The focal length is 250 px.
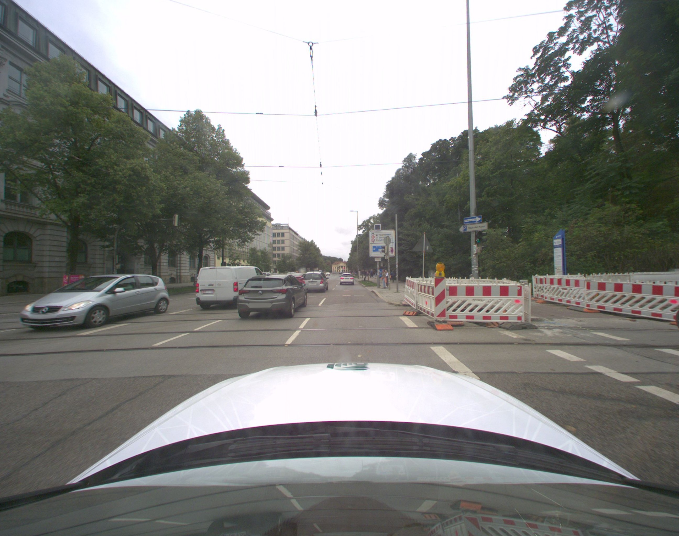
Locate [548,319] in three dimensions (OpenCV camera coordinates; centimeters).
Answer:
(566, 146, 704)

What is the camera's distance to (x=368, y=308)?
10025mm

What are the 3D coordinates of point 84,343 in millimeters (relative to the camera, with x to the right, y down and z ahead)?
(-5570, 1634, 5451)

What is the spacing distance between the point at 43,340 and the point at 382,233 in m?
21.0

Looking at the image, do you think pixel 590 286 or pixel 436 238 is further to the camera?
pixel 436 238

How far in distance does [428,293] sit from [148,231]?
24.3 m

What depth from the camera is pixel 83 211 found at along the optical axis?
1415cm

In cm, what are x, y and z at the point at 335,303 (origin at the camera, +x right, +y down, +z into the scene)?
(-40, 169, 1172)

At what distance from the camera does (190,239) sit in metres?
25.1

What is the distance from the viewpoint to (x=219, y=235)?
87.4ft

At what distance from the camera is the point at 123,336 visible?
19.9 ft

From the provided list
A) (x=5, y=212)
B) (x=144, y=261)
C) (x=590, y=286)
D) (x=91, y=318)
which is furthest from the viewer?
(x=144, y=261)

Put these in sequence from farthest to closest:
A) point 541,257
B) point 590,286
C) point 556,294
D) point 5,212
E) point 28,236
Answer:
point 28,236, point 5,212, point 541,257, point 556,294, point 590,286

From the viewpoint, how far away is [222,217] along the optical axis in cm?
2814

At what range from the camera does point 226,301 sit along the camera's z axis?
9928 millimetres

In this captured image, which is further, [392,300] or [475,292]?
[392,300]

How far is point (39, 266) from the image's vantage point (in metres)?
21.0

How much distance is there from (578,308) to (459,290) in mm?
5254

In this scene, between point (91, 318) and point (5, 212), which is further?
point (5, 212)

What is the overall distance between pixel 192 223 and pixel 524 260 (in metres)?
28.4

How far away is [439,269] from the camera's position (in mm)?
25533

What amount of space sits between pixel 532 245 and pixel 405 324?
37.9 feet

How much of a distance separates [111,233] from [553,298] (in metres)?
31.1
